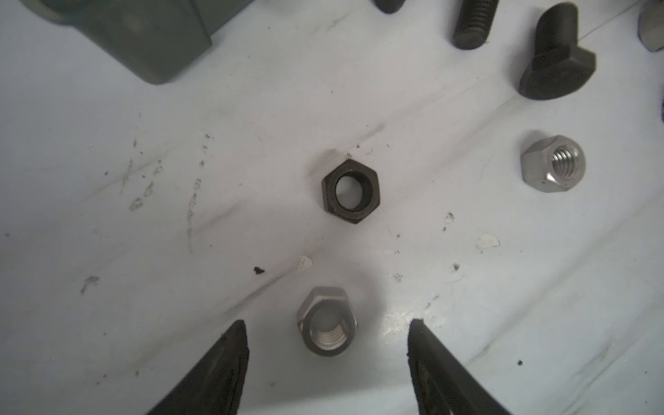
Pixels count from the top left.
If the image is cropped to the columns between its left edge and the silver nut at (554, 159)'s center, is the black hex nut at (353, 169)'s center inside the crop? yes
If only the silver nut at (554, 159) can be moved, which way, right or left, should it go in the camera image to line up with the gripper? left
